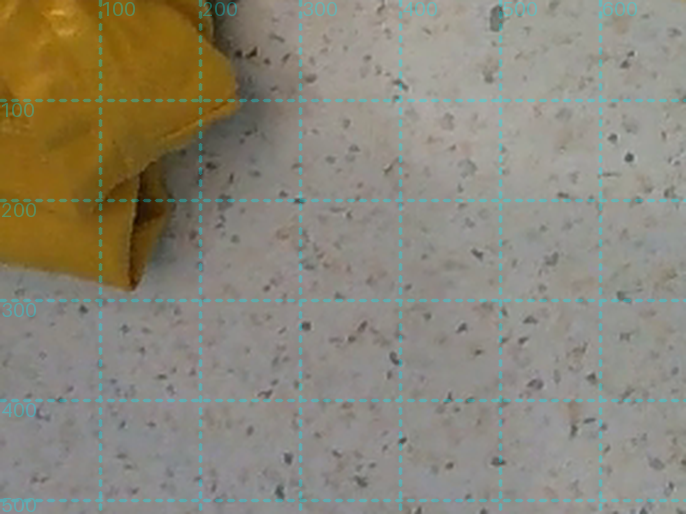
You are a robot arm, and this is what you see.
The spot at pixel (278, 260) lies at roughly 25 cm from the camera.
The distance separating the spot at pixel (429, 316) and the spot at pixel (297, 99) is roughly 6 cm.
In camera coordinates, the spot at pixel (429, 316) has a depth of 23 cm.
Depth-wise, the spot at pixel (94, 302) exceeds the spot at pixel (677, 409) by 6 cm.
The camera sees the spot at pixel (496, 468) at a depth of 24 cm.
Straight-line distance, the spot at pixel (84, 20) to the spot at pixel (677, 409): 16 cm.
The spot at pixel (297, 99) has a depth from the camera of 23 cm.
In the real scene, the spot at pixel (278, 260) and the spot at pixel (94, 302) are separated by 6 cm, point to point.
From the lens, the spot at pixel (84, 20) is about 21 cm away.
